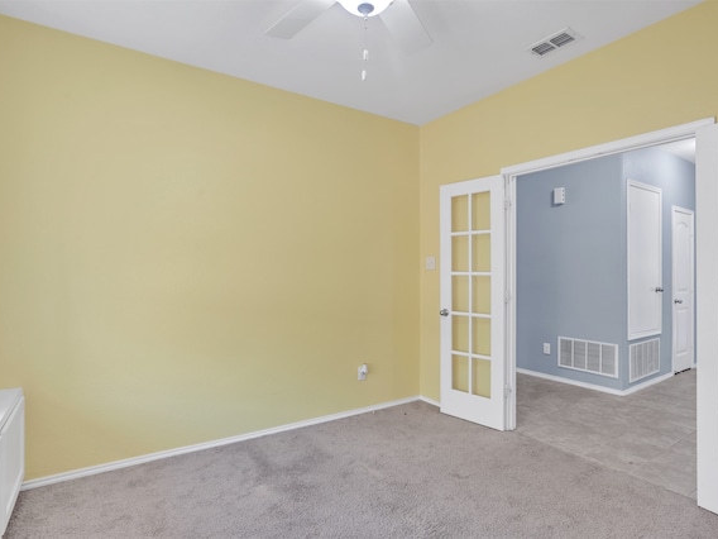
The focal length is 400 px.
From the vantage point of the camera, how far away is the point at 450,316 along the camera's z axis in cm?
369

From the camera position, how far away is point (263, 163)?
3.20 m

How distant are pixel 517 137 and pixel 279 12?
6.48 ft

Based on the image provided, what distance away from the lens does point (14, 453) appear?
214cm

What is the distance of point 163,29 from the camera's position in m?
2.48

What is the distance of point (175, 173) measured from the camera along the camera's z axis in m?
2.83

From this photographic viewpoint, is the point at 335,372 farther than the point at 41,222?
Yes

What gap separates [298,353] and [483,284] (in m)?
1.68

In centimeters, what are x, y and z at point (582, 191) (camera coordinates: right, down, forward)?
(256, -89, 464)

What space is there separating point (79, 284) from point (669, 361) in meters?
6.14

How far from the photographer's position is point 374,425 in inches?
133

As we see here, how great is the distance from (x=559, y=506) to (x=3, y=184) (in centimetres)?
364

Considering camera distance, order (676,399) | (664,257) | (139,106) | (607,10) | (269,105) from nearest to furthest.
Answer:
1. (607,10)
2. (139,106)
3. (269,105)
4. (676,399)
5. (664,257)

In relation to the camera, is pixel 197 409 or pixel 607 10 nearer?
pixel 607 10

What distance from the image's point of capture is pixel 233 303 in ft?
9.96

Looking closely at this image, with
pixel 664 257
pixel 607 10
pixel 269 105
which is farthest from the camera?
pixel 664 257

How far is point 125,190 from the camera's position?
2.67m

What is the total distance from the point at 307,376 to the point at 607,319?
10.9 feet

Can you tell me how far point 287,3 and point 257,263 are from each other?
1748 millimetres

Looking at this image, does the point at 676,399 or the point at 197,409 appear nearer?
the point at 197,409

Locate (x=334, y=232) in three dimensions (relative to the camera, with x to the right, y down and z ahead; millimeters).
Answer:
(-215, -328, 3550)

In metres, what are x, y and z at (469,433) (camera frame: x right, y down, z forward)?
(0.88, 1.31, 3.22)

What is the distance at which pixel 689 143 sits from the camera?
467 cm
